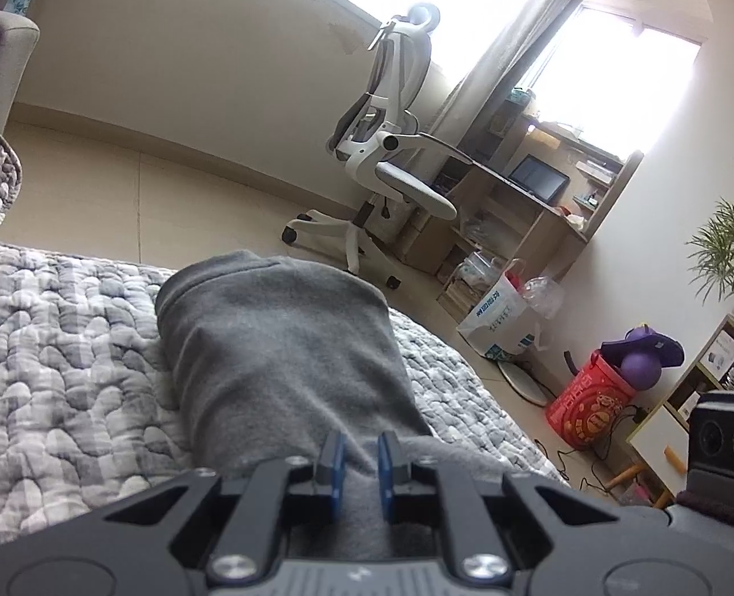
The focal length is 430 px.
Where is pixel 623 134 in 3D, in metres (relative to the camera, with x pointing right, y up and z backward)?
(1.343, 0.899, -1.843)

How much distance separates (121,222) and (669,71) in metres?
2.638

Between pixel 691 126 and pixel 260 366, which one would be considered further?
pixel 691 126

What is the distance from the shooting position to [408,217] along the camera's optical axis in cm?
231.8

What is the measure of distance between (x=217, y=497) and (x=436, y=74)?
7.976 feet

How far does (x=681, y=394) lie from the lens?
3.944 ft

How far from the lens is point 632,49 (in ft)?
6.023

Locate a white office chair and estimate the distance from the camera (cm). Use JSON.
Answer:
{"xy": [388, 135], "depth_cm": 140.0}

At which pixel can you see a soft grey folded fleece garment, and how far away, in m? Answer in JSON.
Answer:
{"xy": [280, 358], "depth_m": 0.176}

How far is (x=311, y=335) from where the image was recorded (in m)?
0.203

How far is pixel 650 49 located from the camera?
68.74 inches

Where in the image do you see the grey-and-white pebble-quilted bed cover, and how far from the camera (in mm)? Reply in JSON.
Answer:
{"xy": [40, 375], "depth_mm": 145}

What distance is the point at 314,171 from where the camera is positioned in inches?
87.46

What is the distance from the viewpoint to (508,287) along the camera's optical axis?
1771mm

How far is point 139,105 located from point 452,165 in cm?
165.3

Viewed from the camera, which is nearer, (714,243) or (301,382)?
(301,382)

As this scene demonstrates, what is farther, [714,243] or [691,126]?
[691,126]

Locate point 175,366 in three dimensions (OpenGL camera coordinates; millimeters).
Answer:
(-91, -31, -187)

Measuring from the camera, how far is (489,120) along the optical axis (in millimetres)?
2332

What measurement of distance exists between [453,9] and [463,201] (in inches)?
44.67
